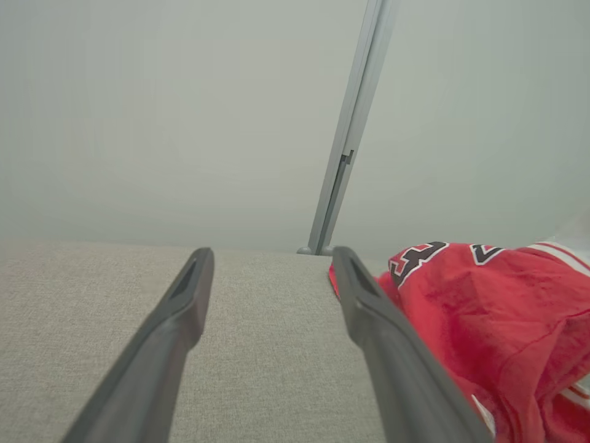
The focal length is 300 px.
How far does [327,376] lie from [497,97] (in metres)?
0.81

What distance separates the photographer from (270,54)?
0.59 m

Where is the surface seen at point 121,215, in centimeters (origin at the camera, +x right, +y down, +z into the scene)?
(-37.6, -1.3, 64.1)

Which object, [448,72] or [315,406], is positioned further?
[448,72]

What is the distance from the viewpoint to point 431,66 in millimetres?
685

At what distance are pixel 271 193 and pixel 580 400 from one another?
58.8 centimetres

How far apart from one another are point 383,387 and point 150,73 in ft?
2.10

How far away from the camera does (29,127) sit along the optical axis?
1.723 feet

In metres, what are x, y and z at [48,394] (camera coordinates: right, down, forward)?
(-0.167, 0.117, 0.193)

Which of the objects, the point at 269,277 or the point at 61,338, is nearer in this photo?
the point at 61,338

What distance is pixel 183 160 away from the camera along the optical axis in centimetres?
62.9

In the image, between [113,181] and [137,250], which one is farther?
[113,181]

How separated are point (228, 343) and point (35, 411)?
5.49 inches

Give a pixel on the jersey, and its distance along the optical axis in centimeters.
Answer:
(501, 307), 24.9 centimeters

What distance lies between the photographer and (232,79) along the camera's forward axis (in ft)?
1.93

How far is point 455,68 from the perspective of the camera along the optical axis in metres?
0.70

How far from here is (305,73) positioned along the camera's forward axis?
62.1cm

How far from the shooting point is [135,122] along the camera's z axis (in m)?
0.57
